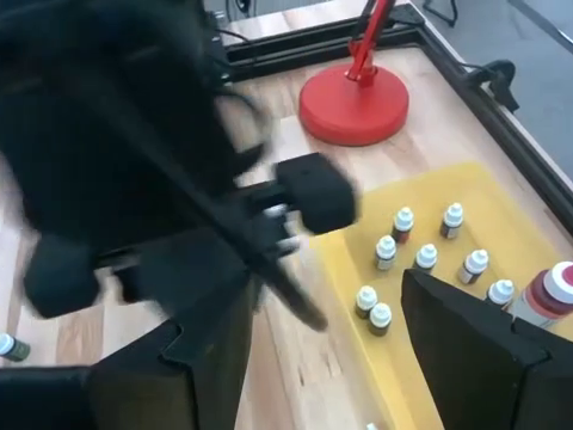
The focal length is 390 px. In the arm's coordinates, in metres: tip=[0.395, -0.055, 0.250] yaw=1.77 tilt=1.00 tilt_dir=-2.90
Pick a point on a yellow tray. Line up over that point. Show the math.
Yellow tray: pixel (498, 231)
Where the gripper would land: (323, 428)
Gap right in the image ≈ 0.194 m
Gap up in the image ≈ 0.184 m
Image right, in the arm's axes = (cos(yaw), sin(yaw)) = (cos(1.77), sin(1.77)) = (-0.198, 0.980)
Image up, in the arm's axes = (-sin(yaw), cos(yaw)) = (-0.980, -0.198)
Move = gap right * image right + gap up * image up = 0.194 * (-0.198, 0.980) + 0.184 * (-0.980, -0.198) = (-0.219, 0.154) m
New position = tip + move = (0.395, -0.055) + (-0.219, 0.154) = (0.176, 0.099) m
Length of the move = sqrt((-0.219)^2 + 0.154^2) = 0.268 m
Lined up already (within 0.02 m)? 0.268 >= 0.02, so no
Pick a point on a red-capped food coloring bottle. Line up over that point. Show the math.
Red-capped food coloring bottle: pixel (554, 296)
Where the gripper would land: (323, 428)
Gap right in the image ≈ 0.174 m
Gap up in the image ≈ 0.073 m
Image right, in the arm's axes = (cos(yaw), sin(yaw)) = (cos(1.77), sin(1.77)) = (-0.198, 0.980)
Image up, in the arm's axes = (-sin(yaw), cos(yaw)) = (-0.980, -0.198)
Move = gap right * image right + gap up * image up = 0.174 * (-0.198, 0.980) + 0.073 * (-0.980, -0.198) = (-0.106, 0.156) m
New position = tip + move = (0.395, -0.055) + (-0.106, 0.156) = (0.289, 0.101) m
Length of the move = sqrt((-0.106)^2 + 0.156^2) = 0.189 m
Lined up already (within 0.02 m)? 0.189 >= 0.02, so no
